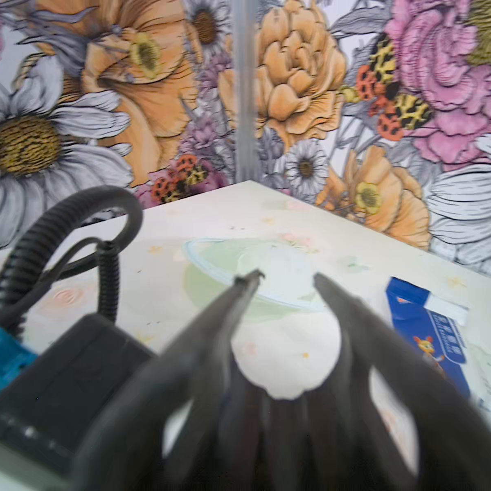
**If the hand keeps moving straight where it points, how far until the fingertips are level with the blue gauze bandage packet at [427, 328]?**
~0.155m

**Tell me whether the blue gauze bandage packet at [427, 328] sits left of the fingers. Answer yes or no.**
No

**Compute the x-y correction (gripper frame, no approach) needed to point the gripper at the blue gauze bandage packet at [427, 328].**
Right 0.149m, down 0.094m

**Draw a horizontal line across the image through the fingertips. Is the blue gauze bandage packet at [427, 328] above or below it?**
Above

